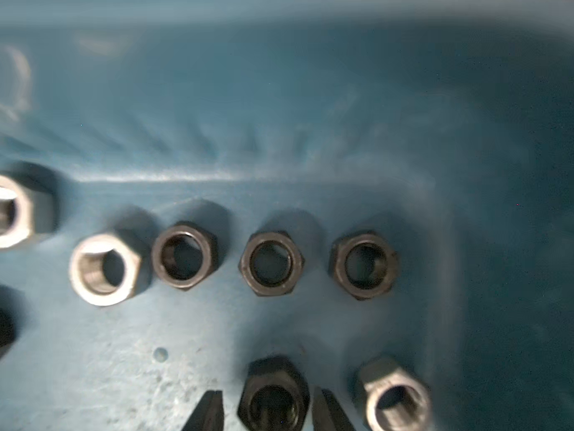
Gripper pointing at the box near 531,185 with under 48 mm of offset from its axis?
no
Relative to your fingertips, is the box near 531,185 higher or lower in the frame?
higher
